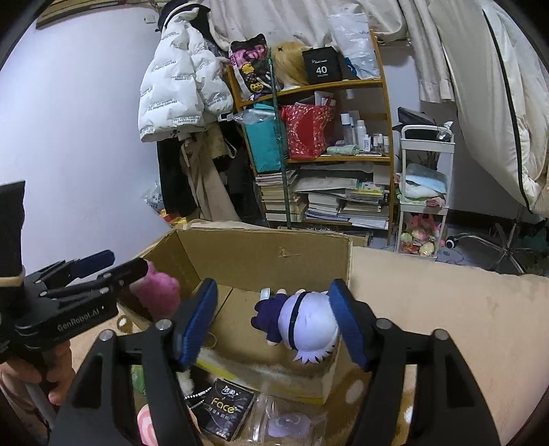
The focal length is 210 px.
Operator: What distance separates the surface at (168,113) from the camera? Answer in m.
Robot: Somewhere near 0.682m.
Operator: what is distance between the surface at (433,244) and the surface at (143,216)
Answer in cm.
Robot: The distance is about 155.4cm.
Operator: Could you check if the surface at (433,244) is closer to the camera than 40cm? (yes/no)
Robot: No.
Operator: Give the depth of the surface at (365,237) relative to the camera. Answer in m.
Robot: The surface at (365,237) sits about 0.963m away.
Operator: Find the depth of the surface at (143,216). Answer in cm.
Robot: 112.6cm from the camera.
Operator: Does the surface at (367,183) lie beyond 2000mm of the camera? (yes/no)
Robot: No.
